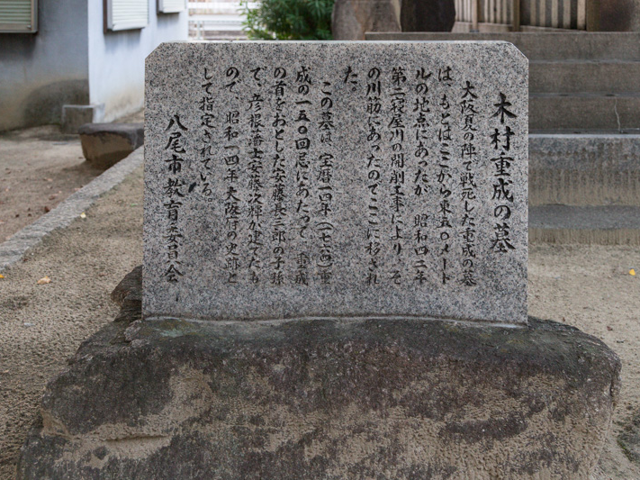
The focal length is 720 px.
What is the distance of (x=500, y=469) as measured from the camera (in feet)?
7.56

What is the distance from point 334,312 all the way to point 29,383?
52.8 inches

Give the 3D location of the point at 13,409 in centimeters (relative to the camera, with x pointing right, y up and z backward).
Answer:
(-116, -64, -275)

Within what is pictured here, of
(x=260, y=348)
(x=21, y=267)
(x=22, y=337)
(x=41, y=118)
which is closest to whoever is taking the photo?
(x=260, y=348)

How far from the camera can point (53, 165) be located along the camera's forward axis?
25.5 feet

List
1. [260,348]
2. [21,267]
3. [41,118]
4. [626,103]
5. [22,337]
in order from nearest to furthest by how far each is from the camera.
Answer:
[260,348] → [22,337] → [21,267] → [626,103] → [41,118]

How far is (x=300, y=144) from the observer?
2.52 m

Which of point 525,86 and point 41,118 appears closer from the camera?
point 525,86

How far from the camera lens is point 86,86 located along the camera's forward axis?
933cm

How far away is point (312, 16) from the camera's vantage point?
12.5m

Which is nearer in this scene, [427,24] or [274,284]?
[274,284]

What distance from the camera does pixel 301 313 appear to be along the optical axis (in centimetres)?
256

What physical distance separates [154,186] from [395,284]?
91 cm

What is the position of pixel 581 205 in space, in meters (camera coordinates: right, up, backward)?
(1.85, 0.24, -5.07)

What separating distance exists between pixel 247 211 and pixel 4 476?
118 centimetres

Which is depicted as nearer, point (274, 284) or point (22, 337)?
point (274, 284)

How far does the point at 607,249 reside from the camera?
190 inches

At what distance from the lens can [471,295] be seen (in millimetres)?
2521

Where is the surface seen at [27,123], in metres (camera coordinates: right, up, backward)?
(-3.86, 1.53, -9.54)

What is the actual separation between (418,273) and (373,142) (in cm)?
48

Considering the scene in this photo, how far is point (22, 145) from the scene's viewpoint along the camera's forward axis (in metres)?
8.75

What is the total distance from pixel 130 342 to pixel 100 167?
5681mm

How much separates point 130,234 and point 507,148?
10.6 feet
